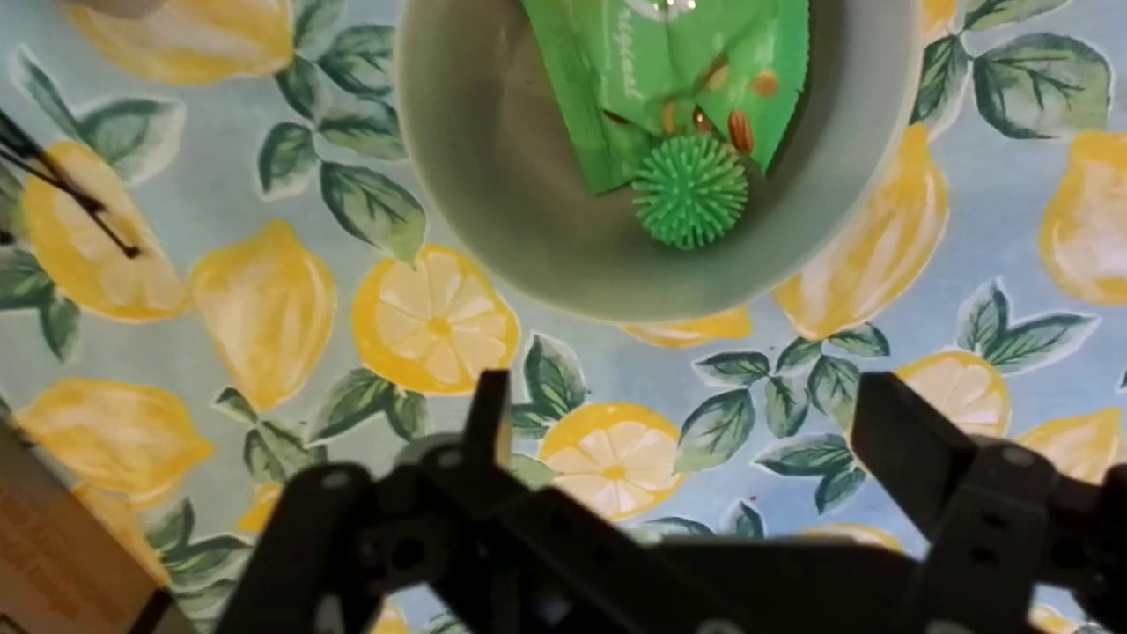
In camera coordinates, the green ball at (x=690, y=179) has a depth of 21.0 centimetres.
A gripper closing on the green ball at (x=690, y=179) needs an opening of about 3.8 centimetres.
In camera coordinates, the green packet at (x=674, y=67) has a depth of 20.1 centimetres.
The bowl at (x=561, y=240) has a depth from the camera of 23.4 centimetres.
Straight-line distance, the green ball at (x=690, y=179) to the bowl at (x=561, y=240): 5.1 centimetres.
